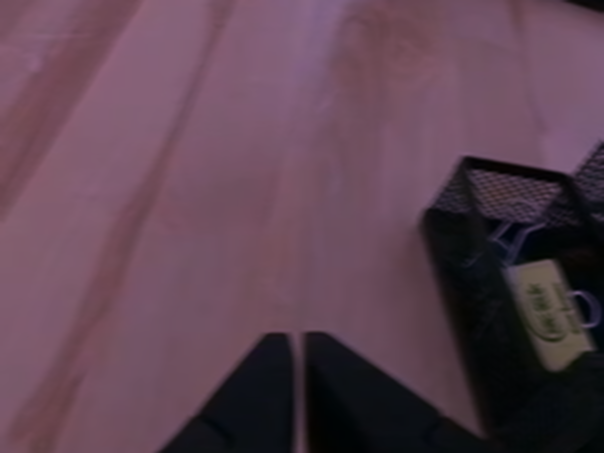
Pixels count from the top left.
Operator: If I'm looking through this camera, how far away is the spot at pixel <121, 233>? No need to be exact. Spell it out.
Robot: twenty-four centimetres
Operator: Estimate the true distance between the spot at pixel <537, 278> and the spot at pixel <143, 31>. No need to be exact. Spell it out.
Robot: twenty-two centimetres
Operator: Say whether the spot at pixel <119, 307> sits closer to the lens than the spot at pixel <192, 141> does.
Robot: yes
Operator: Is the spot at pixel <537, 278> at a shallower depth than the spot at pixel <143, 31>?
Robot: yes
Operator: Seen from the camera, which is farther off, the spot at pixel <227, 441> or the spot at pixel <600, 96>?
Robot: the spot at pixel <600, 96>
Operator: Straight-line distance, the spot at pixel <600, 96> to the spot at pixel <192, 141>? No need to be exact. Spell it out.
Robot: twenty-nine centimetres
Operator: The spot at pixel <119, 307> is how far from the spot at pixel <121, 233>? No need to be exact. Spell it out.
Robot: three centimetres
